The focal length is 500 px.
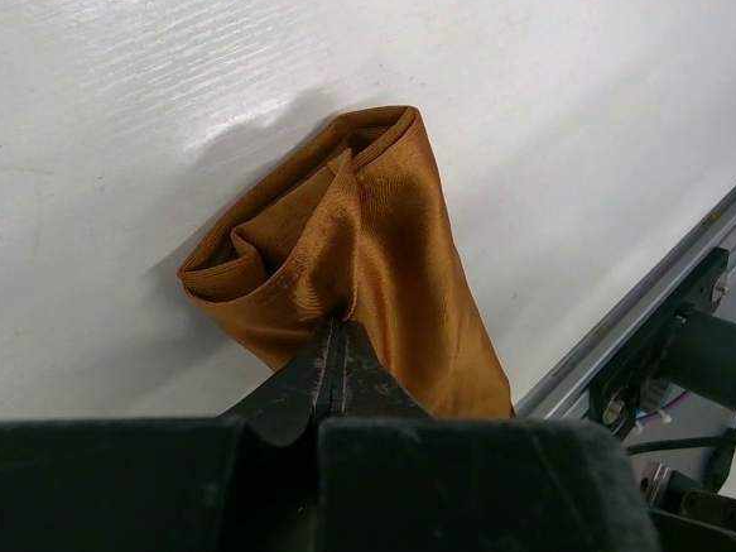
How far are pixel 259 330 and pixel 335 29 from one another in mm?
91

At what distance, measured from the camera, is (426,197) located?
0.16m

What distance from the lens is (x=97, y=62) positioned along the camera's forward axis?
111 mm

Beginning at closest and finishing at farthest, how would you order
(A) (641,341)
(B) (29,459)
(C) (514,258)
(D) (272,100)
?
(B) (29,459), (D) (272,100), (C) (514,258), (A) (641,341)

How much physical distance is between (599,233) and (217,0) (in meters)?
0.25

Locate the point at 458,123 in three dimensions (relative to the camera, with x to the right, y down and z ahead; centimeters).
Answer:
(3.5, -5.9, 19.0)

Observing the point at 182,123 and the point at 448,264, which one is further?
the point at 448,264

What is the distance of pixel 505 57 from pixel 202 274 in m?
0.14

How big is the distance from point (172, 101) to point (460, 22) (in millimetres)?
107

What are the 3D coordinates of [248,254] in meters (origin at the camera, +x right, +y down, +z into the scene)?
(-0.033, -0.006, 0.134)

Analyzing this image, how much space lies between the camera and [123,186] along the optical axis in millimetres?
123

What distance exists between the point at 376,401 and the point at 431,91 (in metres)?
0.13

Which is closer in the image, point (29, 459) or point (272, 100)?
point (29, 459)

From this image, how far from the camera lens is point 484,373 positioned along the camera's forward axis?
230 millimetres

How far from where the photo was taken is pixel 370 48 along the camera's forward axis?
0.507ft

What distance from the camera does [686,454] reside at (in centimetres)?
58.7

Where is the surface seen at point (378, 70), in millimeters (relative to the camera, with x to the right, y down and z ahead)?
(3, -67, 159)

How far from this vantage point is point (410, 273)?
171 millimetres

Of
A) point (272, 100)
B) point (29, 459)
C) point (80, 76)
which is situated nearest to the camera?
point (29, 459)

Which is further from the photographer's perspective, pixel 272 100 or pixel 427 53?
pixel 427 53

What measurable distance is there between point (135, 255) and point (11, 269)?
2.8 centimetres

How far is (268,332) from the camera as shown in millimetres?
141

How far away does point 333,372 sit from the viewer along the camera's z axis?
0.328 ft
